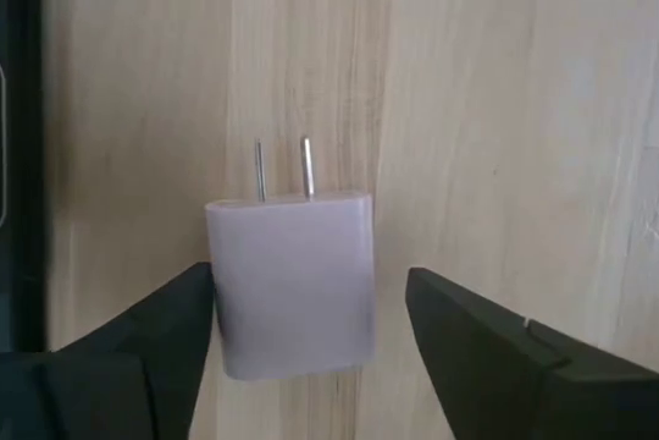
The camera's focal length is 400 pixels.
the white wall charger at (x=292, y=281) fingertip range: 18mm
